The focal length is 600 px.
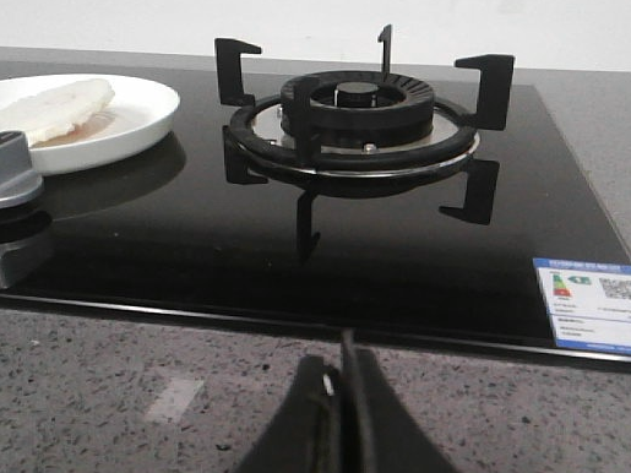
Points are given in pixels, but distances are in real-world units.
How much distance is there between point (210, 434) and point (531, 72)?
57.0cm

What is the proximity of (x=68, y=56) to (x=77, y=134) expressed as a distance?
346 millimetres

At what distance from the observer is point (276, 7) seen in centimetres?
67.5

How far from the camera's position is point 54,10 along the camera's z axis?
0.720m

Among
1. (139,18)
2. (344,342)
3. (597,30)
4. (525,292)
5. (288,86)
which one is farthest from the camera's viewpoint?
(139,18)

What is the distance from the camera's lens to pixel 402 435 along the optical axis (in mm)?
82

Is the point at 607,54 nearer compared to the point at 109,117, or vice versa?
the point at 109,117

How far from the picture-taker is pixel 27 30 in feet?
2.420

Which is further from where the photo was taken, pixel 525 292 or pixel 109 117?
pixel 109 117

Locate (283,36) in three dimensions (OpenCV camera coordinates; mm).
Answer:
(-36, -228, 689)

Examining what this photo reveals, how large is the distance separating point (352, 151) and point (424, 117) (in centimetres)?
5.9

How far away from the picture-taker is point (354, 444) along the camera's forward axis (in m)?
0.086

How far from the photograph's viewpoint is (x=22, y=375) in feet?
0.724

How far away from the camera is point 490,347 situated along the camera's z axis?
0.226m

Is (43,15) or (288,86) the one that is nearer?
(288,86)

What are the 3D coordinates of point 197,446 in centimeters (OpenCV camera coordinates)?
(-3.7, 6.6, 19.2)

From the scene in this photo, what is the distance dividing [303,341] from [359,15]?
0.516 meters

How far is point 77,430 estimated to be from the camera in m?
0.198

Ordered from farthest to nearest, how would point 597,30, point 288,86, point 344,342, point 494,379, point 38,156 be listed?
point 597,30, point 288,86, point 38,156, point 494,379, point 344,342

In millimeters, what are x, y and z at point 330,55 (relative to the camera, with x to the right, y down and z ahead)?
(17, -207, 691)

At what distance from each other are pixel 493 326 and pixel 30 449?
167 mm

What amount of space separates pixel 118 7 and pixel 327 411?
0.717m

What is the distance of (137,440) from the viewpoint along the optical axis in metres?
0.194
